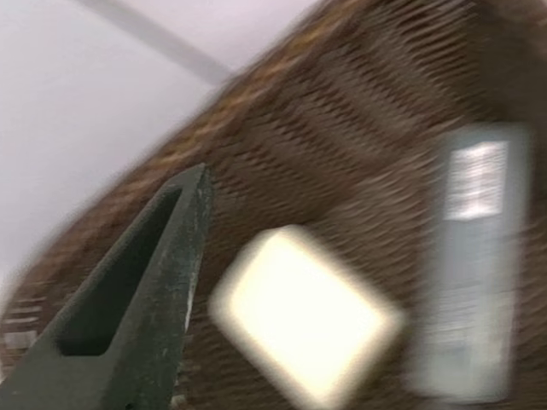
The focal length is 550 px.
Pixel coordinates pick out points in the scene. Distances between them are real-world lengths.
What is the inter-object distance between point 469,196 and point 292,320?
0.105 meters

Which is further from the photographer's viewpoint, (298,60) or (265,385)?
(265,385)

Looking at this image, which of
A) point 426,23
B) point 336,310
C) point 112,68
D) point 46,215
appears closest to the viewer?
point 426,23

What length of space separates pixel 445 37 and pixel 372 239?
0.367 ft

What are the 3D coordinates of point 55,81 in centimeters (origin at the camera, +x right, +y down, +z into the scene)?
(-10.5, -6.1, 28.9)

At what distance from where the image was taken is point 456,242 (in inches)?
9.75

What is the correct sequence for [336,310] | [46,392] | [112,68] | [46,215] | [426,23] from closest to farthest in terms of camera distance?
[46,392], [426,23], [336,310], [112,68], [46,215]

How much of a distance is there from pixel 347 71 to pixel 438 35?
4.2 centimetres

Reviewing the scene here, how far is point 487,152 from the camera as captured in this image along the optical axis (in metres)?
0.247

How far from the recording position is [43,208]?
32.0 centimetres

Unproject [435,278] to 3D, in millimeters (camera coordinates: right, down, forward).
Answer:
(76, 34, 249)

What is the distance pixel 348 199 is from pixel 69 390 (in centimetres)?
23.8

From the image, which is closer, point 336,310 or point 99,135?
point 336,310

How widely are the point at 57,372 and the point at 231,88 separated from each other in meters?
0.176

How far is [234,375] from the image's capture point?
32.1 centimetres

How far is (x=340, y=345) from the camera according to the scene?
0.258 m

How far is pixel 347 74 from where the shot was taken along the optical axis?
9.49 inches

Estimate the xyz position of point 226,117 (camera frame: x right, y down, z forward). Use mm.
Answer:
(-19, -37, 240)

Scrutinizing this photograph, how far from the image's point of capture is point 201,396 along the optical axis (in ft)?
1.082

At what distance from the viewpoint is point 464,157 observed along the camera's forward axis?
25.4 centimetres

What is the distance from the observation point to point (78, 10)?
10.95 inches

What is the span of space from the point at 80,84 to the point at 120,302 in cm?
22.7

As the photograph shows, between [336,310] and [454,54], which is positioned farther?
[336,310]
